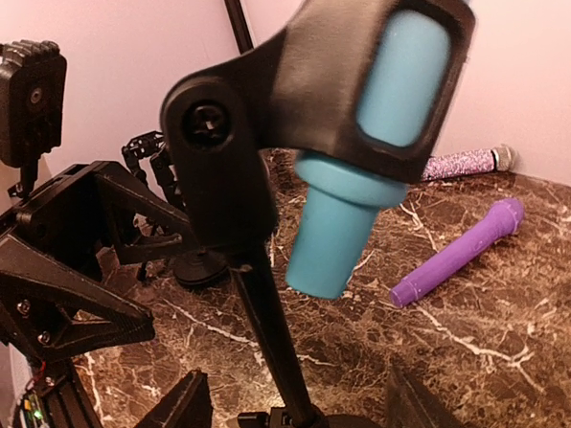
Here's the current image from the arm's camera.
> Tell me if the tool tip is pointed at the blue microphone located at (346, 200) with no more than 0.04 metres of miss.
No.
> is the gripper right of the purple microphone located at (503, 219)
No.
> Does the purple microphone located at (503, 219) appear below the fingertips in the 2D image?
No.
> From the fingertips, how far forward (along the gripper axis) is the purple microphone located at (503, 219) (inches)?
Around 10.8 inches.
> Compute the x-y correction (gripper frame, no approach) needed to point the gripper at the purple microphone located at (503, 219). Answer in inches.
10.5 inches to the right, 2.8 inches down.
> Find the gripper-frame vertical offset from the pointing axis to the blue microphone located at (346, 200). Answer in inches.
2.3 inches up.
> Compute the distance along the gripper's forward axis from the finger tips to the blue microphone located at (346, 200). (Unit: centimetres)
Around 0.9 centimetres.
